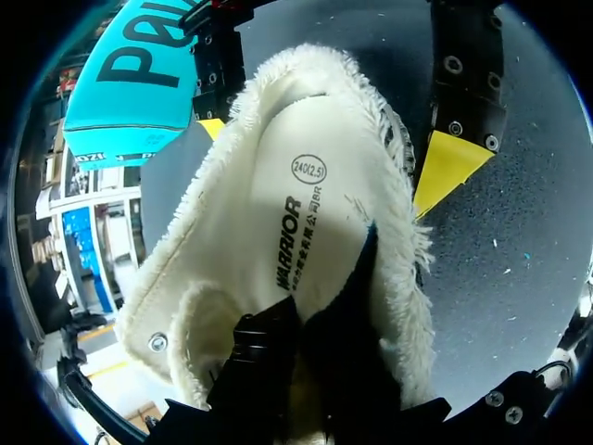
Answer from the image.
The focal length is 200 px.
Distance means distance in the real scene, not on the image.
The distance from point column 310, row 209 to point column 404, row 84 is 3.2 in.
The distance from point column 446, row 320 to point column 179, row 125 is 11.0 in.
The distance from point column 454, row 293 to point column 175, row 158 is 11.8 in.
